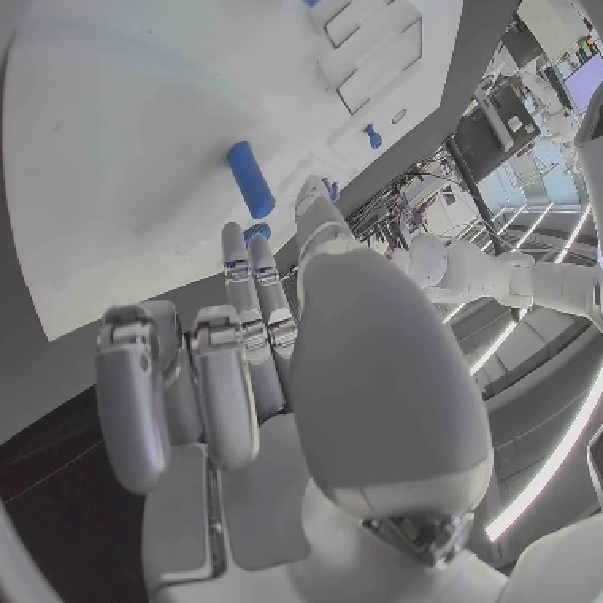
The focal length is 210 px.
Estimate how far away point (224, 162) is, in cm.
13.3
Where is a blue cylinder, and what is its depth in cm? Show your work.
Location: (245, 167)
Edge pixels: (235, 146), (266, 215)
Apparent size = √((266 - 235)² + (215 - 146)²) = 76 px
Actual size ≈ 4.3 cm
Distance = focal length · actual size / apparent size = 210 · 4.3 / 76 = 11.9 cm
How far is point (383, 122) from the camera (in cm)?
22.2
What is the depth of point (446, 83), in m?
0.222
